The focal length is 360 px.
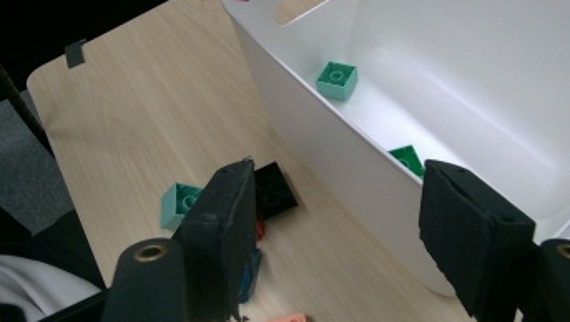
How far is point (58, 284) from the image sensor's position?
0.35 meters

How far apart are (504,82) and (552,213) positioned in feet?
0.38

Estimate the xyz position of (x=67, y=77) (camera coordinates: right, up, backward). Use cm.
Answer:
(-26.6, 10.3, -45.7)

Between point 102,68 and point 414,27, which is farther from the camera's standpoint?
point 102,68

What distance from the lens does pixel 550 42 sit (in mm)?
248

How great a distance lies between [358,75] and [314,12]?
8.5 cm

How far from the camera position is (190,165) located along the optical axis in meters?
0.36

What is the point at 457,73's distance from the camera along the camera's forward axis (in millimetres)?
336

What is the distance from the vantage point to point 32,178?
3.816ft

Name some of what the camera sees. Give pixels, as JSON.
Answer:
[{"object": "dark green brick", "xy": [407, 160]}]

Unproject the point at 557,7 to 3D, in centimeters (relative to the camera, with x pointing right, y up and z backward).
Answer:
(18.4, 10.4, -23.2)

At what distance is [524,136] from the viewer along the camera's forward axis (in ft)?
1.00

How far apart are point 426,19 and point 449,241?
305mm

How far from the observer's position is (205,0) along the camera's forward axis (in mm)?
499

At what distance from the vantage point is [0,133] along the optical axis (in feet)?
4.20

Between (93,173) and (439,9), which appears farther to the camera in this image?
(93,173)

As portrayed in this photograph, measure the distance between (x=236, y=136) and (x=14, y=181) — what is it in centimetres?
112.6

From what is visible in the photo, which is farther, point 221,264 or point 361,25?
point 361,25
